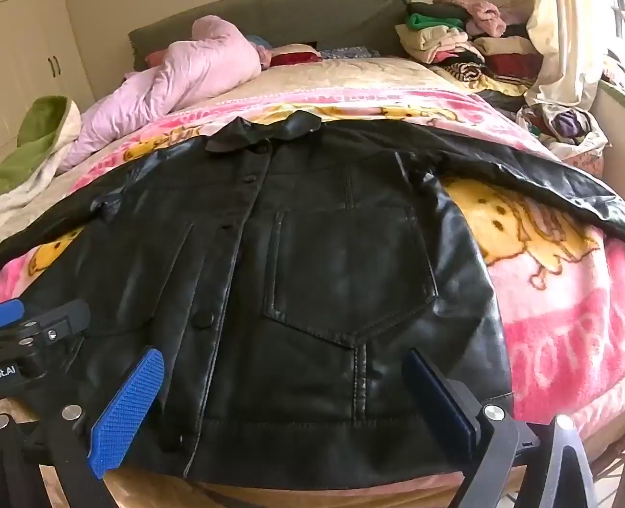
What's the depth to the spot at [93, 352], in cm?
18.7cm

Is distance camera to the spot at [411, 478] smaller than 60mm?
nope

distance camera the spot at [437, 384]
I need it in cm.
8.5cm

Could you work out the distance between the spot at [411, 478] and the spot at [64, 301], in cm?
34.4cm

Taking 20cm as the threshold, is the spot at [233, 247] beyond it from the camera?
yep

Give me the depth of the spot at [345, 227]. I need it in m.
0.275m

